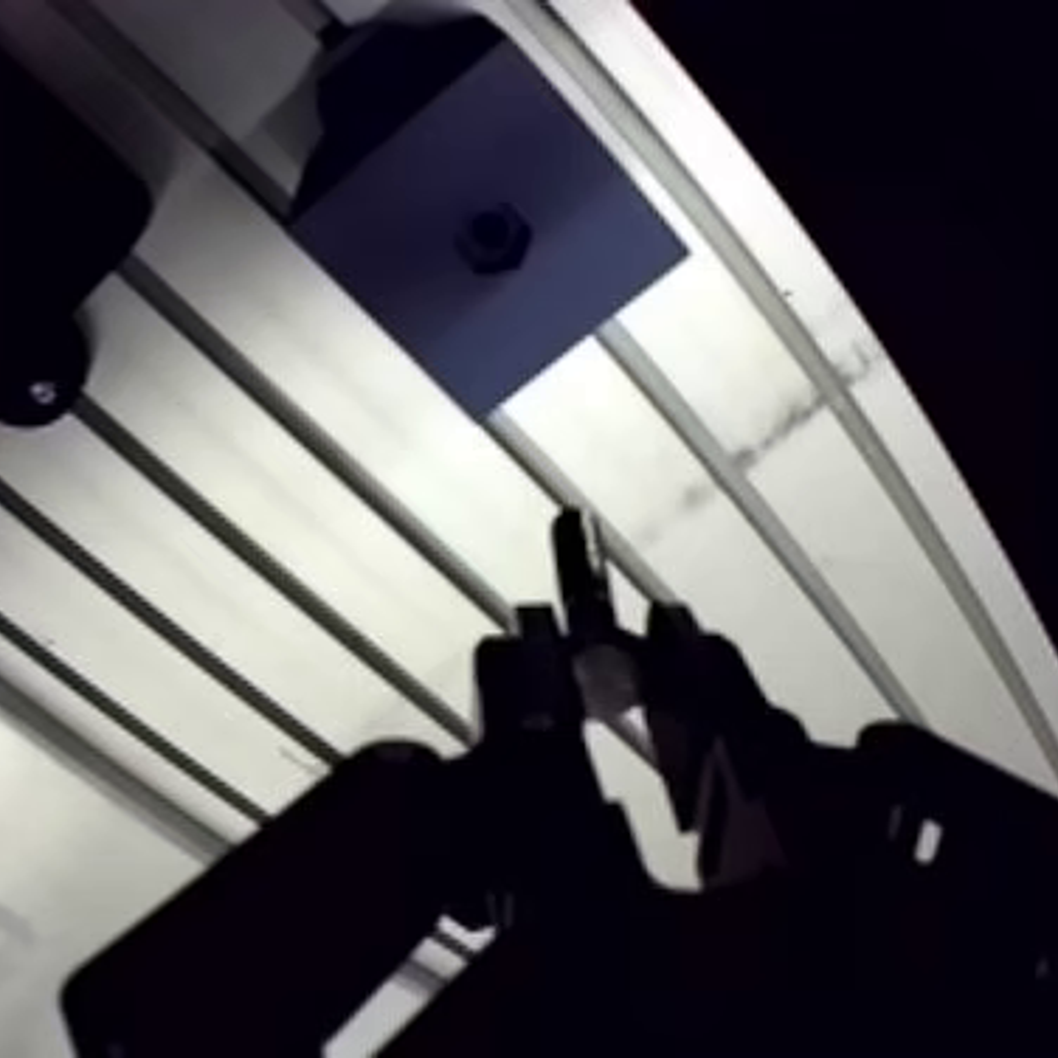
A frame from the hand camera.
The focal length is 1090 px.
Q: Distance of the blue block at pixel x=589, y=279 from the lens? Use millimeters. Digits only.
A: 270
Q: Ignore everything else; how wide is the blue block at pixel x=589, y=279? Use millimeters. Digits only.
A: 73
